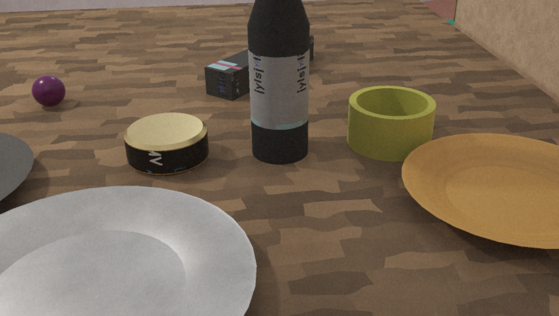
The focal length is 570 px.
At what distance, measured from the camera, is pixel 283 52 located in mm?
527

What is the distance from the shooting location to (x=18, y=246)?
457 millimetres

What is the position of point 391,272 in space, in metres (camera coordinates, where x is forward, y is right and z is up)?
(0.435, 0.086, -0.088)

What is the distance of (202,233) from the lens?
0.463m

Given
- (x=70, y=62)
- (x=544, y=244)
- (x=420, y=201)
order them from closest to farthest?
(x=544, y=244)
(x=420, y=201)
(x=70, y=62)

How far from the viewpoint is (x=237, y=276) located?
41.2 cm

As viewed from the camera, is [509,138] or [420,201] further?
[509,138]

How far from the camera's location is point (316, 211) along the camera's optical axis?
1.668 feet

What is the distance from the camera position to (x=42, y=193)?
541 millimetres

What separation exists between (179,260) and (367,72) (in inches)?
18.62

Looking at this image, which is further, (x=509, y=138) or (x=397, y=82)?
(x=397, y=82)

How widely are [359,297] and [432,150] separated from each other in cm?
21.6

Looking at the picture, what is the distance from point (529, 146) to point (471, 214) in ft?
0.444

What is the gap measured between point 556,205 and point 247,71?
1.324 feet

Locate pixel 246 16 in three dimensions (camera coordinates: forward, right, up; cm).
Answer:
(110.2, -6.3, 27.6)

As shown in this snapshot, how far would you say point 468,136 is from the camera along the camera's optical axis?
0.592 meters

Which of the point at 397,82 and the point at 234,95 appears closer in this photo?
the point at 234,95

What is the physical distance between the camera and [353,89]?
2.505 feet

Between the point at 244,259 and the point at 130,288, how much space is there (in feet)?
0.283

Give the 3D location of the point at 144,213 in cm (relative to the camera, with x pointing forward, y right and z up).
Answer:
(49.1, -11.7, -4.8)

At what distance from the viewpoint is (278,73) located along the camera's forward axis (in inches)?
21.12

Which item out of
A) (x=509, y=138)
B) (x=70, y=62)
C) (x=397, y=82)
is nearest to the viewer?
(x=509, y=138)

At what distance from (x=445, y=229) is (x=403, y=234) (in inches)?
1.45
